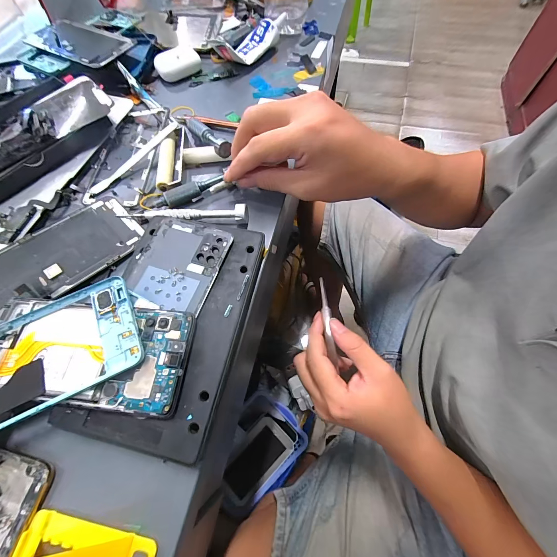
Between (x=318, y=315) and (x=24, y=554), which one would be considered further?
(x=318, y=315)

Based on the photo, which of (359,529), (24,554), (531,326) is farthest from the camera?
(359,529)

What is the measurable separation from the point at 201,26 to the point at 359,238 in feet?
1.375

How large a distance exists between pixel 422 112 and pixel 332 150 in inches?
60.47

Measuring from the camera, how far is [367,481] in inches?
13.40

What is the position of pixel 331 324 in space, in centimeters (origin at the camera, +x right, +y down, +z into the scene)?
(5.6, 4.8, 28.4)

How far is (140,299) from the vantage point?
214 millimetres

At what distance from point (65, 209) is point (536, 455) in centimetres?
47.7

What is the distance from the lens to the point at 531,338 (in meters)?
0.241

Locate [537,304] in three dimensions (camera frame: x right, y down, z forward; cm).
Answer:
(23.5, 2.4, 24.2)

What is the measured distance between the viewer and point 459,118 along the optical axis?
1.316 m

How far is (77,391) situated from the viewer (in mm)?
176

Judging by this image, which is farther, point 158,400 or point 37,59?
point 37,59

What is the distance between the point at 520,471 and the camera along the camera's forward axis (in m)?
0.217

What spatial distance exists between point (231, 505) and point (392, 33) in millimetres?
2535

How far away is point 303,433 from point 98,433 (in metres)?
0.511

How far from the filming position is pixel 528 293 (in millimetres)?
254

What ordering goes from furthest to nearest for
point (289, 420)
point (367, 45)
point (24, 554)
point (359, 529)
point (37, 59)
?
point (367, 45), point (289, 420), point (37, 59), point (359, 529), point (24, 554)

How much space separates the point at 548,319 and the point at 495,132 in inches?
59.28

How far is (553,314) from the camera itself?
0.221 meters

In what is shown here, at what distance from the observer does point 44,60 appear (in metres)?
0.350

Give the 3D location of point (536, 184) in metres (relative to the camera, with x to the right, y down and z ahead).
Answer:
(0.241, -0.088, 0.250)

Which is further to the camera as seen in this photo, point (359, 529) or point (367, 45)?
point (367, 45)
